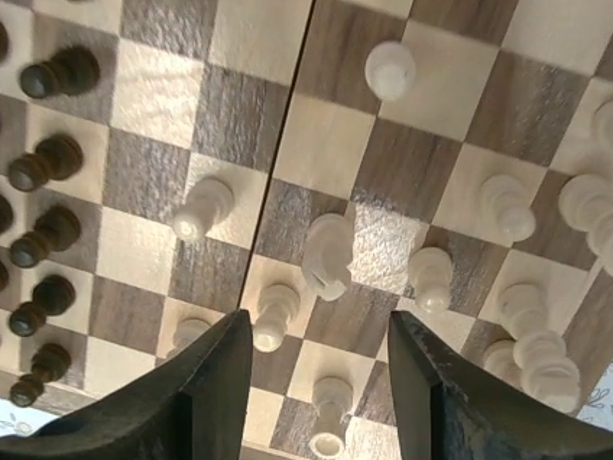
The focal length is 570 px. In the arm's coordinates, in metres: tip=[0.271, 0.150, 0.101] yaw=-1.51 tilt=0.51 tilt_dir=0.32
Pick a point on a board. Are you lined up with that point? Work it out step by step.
Board: at (164, 88)
Going straight down, the gripper lands at: (327, 289)
Offset right in the picture ≈ -0.059 m
Offset up in the picture ≈ 0.056 m
Picture right, in the arm's axes = (cos(yaw), sin(yaw)) = (cos(-1.51), sin(-1.51)) = (0.061, -0.998)
Picture up, in the arm's axes = (-sin(yaw), cos(yaw)) = (0.998, 0.061)
Move = offset right * picture right + offset up * picture up = -0.059 * (0.061, -0.998) + 0.056 * (0.998, 0.061) = (0.052, 0.062) m
New position = tip + move = (0.271, 0.150) + (0.052, 0.062) = (0.323, 0.212) m
Distance to move = sqrt(0.052^2 + 0.062^2) = 0.081 m
Lined up (within 0.02 m)? 0.081 >= 0.02, so no
